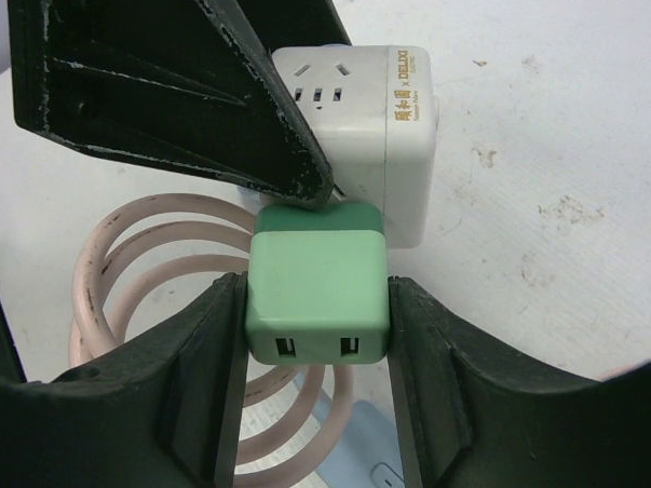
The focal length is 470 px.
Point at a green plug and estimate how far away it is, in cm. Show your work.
Pixel: (316, 309)
Edge pixels: (313, 211), (318, 362)
Apparent size = √((318 - 313)² + (362 - 211)²) = 151 px
True size ≈ 4.4 cm
Depth = focal length · true size / apparent size = 470 · 4.4 / 151 = 13.7 cm
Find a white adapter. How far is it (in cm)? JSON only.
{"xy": [361, 87], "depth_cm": 14.4}
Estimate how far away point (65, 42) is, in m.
0.113
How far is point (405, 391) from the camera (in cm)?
11.3
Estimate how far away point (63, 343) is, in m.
0.342
